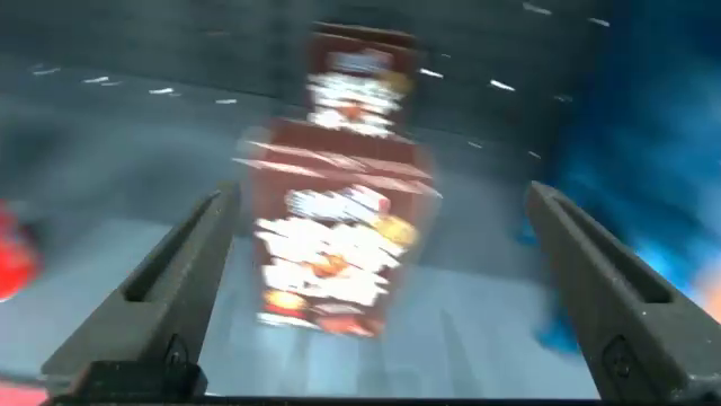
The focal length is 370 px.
[INFO] foreground pick, point 581,221 vs point 258,129: point 581,221
[INFO] point 482,387 camera range (centimeters): 27
[INFO] camera proximity point 254,292 vs point 486,53: point 254,292
[INFO] point 87,169 depth (from camera) (centimeters): 36
[INFO] estimated depth of point 425,250 (centimeters): 36
